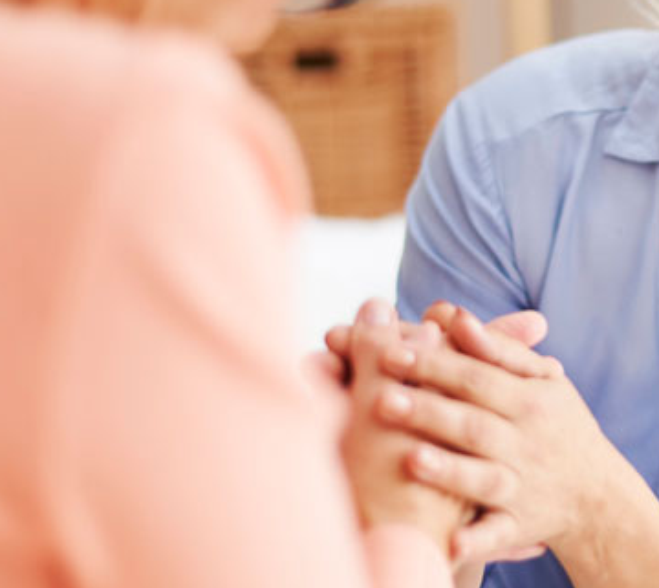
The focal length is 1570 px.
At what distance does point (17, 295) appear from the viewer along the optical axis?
0.59 m

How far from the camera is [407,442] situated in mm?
1062

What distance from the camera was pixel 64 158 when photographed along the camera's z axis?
597 mm

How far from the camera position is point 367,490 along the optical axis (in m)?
1.01

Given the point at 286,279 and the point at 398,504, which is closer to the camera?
the point at 286,279

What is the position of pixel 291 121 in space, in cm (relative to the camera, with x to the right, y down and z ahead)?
(-8, -39, 357)

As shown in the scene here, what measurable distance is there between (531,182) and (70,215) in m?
0.87

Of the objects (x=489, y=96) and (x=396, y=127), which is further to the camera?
(x=396, y=127)

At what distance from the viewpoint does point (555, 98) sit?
4.77ft

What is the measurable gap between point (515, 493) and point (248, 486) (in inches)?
19.6

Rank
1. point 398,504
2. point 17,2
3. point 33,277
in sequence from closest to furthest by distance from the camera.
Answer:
1. point 33,277
2. point 17,2
3. point 398,504

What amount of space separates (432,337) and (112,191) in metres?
0.59

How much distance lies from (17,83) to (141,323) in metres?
0.11

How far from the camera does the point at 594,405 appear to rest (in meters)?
1.41

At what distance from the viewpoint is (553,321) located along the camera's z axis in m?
1.40

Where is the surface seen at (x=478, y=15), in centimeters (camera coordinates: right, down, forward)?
(42, -79, 443)

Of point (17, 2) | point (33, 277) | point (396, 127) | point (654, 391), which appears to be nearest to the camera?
point (33, 277)

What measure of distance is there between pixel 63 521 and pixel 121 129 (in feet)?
0.49

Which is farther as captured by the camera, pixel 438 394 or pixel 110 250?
pixel 438 394

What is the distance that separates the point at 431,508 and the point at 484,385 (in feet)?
0.47

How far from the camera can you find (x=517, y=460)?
3.63 feet

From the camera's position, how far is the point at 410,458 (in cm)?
103

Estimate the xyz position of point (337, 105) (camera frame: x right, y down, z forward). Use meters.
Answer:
(0.02, -0.43, 3.56)
